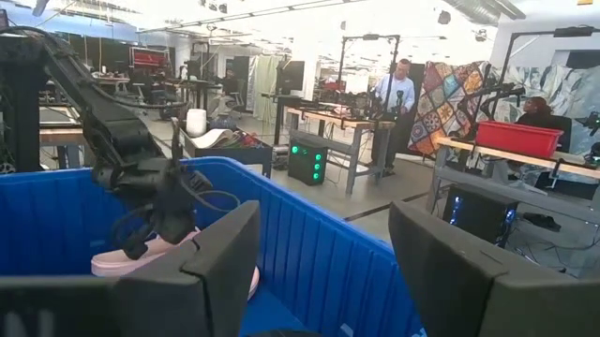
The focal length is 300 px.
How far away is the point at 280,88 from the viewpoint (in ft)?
15.348

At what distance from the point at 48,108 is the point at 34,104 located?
77.99 inches

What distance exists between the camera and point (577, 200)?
2404mm

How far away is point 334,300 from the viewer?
16.66 inches

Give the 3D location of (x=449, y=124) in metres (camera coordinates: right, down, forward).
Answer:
(2.637, -0.727, 5.273)

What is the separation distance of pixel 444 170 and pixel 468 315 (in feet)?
10.200

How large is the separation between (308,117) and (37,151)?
3.400 meters

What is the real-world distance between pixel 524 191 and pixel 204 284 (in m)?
3.029

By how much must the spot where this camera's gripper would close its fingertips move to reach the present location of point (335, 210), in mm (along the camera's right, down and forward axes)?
(363, 432, 3014)

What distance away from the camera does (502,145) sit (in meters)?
2.541

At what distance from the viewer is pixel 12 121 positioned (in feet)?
1.712

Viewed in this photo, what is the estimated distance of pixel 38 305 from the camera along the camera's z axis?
36 mm

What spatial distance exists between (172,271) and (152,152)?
1.537ft

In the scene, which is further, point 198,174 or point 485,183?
point 485,183

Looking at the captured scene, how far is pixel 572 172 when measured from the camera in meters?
2.186

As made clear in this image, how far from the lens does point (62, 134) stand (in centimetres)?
160.3

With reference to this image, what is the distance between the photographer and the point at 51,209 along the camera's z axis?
0.510m

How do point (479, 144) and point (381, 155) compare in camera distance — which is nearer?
point (479, 144)

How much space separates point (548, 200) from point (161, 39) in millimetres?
6079

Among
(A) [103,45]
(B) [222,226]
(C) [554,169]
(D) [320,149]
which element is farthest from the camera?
(A) [103,45]

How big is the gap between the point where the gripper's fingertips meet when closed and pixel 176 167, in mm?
383

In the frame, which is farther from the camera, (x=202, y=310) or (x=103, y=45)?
(x=103, y=45)

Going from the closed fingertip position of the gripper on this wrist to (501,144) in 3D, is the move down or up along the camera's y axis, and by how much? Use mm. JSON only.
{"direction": "up", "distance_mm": 204}

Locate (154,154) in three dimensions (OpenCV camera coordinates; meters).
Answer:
(-0.229, -0.018, 0.478)

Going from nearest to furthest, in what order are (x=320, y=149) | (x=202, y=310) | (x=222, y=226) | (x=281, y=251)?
(x=202, y=310) < (x=222, y=226) < (x=281, y=251) < (x=320, y=149)

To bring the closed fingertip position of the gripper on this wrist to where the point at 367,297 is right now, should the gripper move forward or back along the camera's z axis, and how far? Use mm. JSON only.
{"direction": "forward", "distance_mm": 264}

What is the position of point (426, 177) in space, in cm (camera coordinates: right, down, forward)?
(192.5, 16.6, 456.9)
